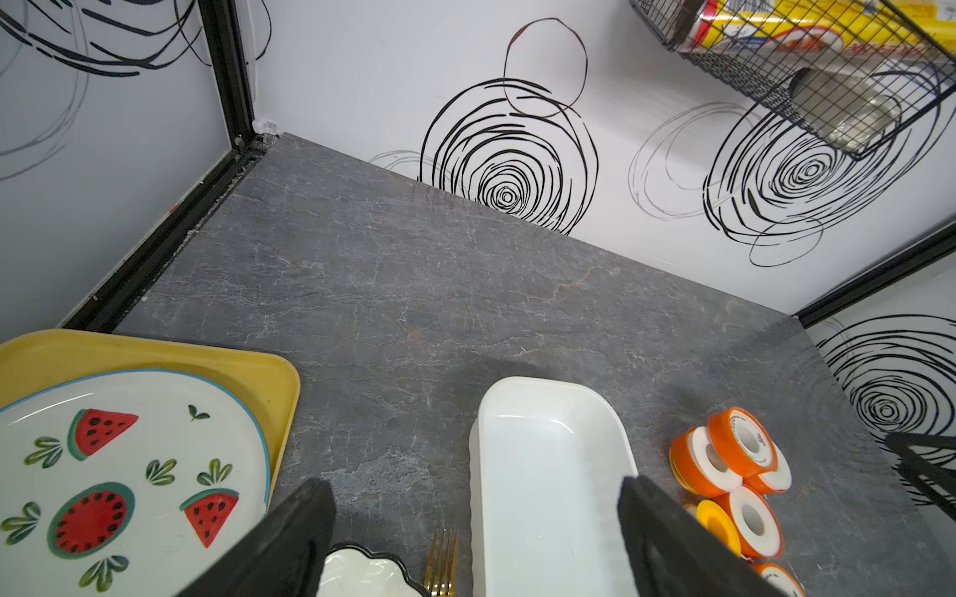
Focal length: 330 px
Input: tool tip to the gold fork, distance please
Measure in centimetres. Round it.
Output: 25cm.
